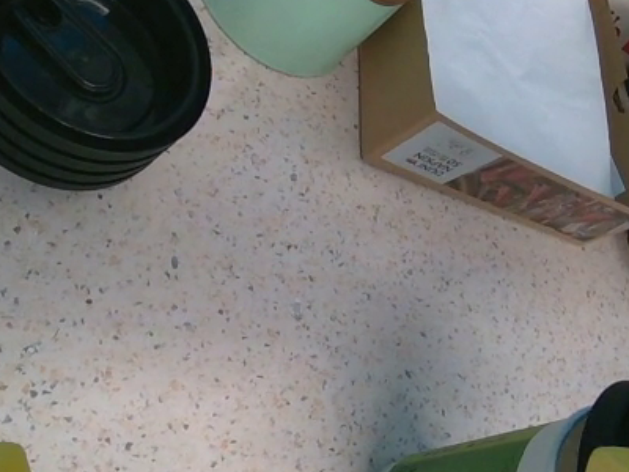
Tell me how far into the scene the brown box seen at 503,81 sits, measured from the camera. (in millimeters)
The distance between the lens and the brown box seen at 503,81 is 419 millimeters.

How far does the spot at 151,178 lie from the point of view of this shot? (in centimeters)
The estimated depth of the spot at 151,178 from the camera is 27.1 centimeters.

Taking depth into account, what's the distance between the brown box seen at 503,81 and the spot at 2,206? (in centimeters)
The estimated distance from the spot at 2,206 to the brown box seen at 503,81 is 32.5 centimeters.

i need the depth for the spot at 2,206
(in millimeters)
The range from the camera to the spot at 2,206 is 230 millimeters.

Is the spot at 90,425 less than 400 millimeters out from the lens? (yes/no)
Yes

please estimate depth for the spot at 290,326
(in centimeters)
From where the picture was taken, the spot at 290,326 is about 28.7 centimeters away.

